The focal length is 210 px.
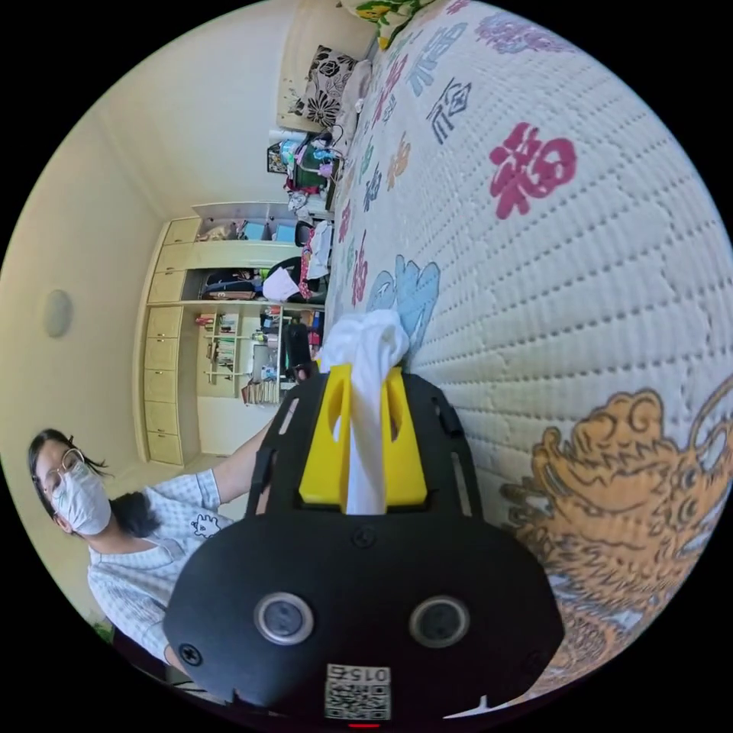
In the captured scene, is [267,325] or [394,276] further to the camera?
[267,325]

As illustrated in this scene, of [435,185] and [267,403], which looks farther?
[267,403]

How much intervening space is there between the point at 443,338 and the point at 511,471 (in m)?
0.07

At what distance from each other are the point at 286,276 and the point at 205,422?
2.44 m

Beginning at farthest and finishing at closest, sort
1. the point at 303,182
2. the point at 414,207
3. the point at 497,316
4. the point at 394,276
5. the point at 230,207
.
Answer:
the point at 230,207 → the point at 303,182 → the point at 394,276 → the point at 414,207 → the point at 497,316

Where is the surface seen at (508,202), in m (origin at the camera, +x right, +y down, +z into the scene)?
(0.058, -0.069, 0.060)

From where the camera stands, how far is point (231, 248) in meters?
2.15

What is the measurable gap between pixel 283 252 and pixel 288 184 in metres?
0.96

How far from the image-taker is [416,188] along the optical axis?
134mm

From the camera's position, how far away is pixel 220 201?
1.87 m

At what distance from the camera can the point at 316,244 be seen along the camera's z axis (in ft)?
4.58

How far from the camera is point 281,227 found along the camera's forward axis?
7.988 ft

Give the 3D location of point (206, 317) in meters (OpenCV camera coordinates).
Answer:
(-2.316, -0.770, 2.511)

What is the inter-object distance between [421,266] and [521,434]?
0.394ft

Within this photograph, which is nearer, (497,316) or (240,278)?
(497,316)

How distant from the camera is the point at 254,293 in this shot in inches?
93.28

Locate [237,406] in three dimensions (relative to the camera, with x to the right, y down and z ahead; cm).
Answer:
(-186.1, 50.9, 271.6)

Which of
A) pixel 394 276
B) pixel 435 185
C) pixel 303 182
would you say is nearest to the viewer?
pixel 435 185

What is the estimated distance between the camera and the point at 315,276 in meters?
1.41

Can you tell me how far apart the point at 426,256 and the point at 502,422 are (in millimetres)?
113

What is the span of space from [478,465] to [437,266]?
0.11 meters

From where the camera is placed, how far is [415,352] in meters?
0.14

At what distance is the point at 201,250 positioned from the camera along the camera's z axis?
2.03 m
